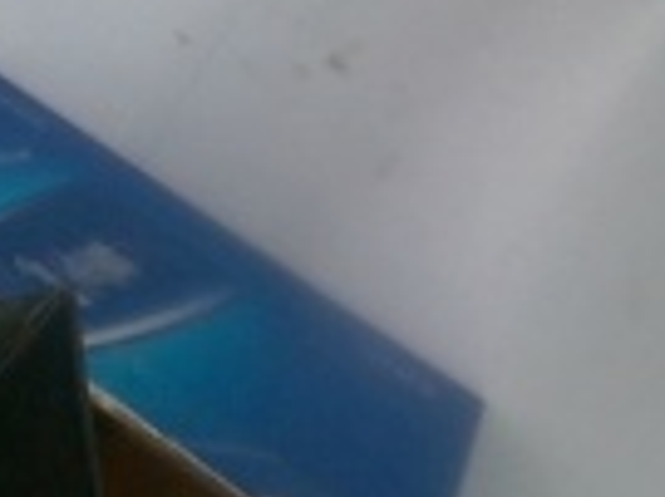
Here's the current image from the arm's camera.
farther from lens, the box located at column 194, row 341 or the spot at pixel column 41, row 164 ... The spot at pixel column 41, row 164.
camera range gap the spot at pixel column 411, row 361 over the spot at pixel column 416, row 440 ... 2.4 in.
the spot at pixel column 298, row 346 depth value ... 13.7 in.
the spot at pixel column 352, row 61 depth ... 15.5 in.
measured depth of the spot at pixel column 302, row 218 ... 16.0 in.
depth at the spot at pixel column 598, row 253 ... 15.2 in.
